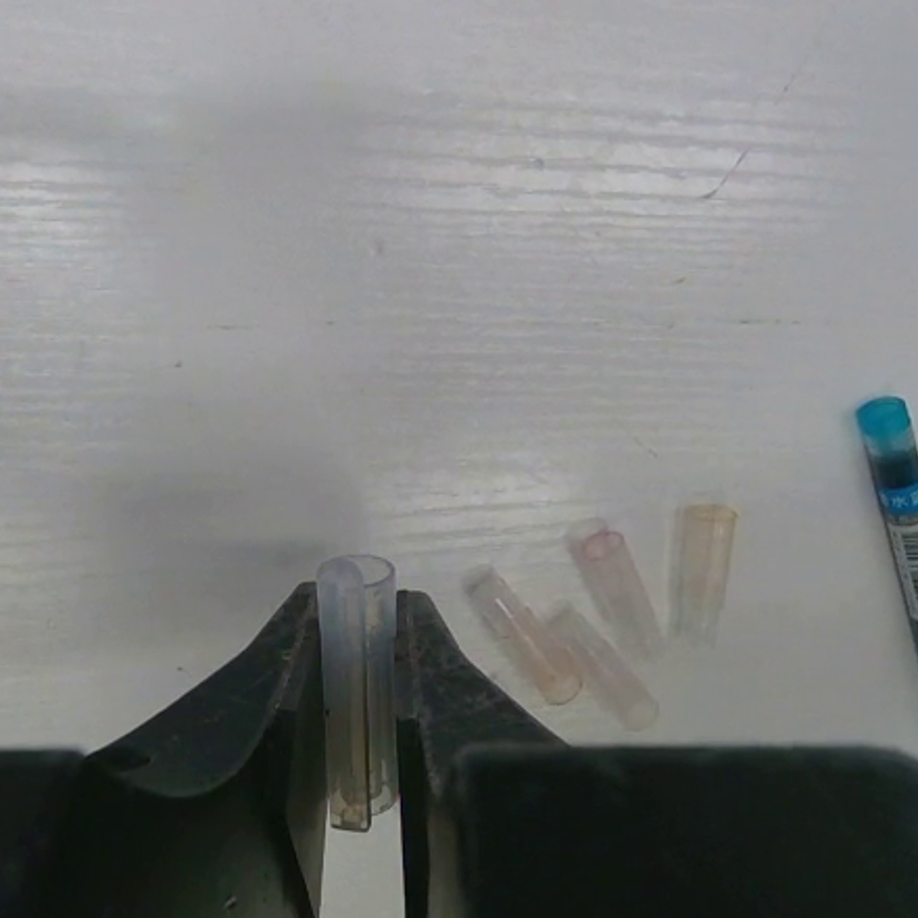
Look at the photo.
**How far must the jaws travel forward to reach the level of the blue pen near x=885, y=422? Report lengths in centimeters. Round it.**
around 4 cm

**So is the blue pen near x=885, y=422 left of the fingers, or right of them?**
right

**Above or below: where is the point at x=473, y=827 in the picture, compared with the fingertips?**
below

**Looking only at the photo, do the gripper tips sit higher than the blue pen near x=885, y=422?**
no

